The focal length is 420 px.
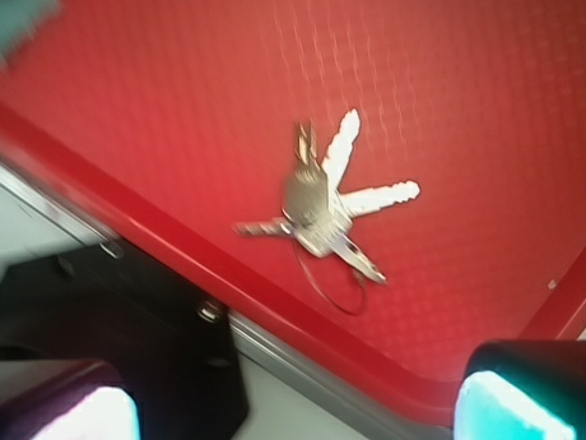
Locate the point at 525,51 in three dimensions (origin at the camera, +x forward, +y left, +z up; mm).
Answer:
(213, -119, 86)

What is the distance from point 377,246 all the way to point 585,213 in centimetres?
11.3

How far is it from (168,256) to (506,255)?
175 mm

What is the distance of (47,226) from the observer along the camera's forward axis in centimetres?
21.6

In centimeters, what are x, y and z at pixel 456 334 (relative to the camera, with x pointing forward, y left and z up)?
(22.6, -8.9, -6.2)

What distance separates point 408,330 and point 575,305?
0.086 m

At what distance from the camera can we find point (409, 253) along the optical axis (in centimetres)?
22.1

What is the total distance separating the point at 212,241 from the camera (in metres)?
0.221

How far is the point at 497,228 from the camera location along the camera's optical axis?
0.719ft

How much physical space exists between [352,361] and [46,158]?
0.189 meters

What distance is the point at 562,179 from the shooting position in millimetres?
218

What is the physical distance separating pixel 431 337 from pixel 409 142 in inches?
4.11

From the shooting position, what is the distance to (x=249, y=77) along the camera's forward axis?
0.693ft

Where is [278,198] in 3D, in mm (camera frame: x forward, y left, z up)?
(218, 8, 11)

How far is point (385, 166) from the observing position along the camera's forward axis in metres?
0.216

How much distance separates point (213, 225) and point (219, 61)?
0.083 metres

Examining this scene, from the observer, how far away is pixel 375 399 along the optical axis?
0.218m

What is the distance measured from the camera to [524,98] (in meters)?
0.214
